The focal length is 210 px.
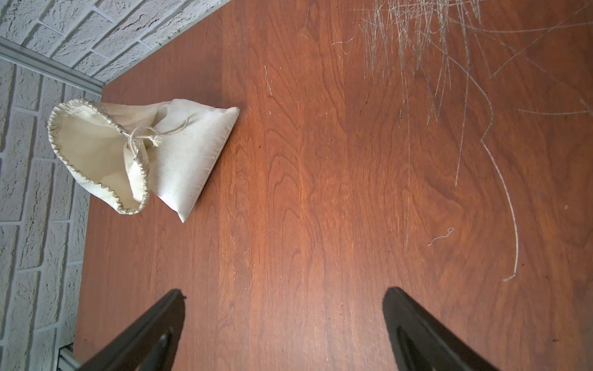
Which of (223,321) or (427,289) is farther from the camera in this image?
(223,321)

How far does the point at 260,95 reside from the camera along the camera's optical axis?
1.101ft

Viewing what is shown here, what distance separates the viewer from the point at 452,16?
219mm

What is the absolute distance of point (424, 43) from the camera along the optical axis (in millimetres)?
228

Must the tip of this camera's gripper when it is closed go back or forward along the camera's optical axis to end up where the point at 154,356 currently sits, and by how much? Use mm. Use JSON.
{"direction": "back", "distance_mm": 26}

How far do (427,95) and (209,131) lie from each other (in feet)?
0.912

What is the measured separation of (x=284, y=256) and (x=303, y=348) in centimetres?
10.2

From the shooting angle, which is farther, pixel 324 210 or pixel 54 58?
pixel 54 58

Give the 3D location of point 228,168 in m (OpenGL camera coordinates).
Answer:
(-0.097, 0.022, -0.350)

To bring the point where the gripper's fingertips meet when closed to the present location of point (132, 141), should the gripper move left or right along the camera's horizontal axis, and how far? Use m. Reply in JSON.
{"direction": "left", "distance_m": 0.181}

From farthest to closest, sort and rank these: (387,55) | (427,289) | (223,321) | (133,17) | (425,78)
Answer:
(133,17) > (223,321) > (387,55) > (425,78) > (427,289)

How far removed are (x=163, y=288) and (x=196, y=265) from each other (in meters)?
0.096

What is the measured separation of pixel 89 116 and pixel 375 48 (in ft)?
1.156

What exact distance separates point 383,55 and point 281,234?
0.803 ft

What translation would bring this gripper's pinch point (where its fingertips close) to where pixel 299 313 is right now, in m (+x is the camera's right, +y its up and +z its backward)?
(0.016, -0.102, -0.164)

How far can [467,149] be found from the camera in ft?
0.653

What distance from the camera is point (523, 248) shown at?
0.173 meters

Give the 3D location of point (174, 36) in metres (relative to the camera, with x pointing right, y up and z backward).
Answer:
(-0.275, 0.334, -0.512)

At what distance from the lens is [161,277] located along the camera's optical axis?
39.5cm

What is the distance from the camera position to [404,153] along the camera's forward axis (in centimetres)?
22.4

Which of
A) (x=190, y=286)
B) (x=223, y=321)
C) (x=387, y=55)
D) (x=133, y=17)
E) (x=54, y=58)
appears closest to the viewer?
(x=387, y=55)

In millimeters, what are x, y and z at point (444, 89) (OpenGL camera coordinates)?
(164, 89, -214)

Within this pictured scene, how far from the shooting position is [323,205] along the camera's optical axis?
261mm

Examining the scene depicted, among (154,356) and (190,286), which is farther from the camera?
(190,286)

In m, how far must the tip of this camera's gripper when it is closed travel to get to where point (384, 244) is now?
0.166

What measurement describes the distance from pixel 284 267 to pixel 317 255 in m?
0.050

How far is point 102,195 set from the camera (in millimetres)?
292
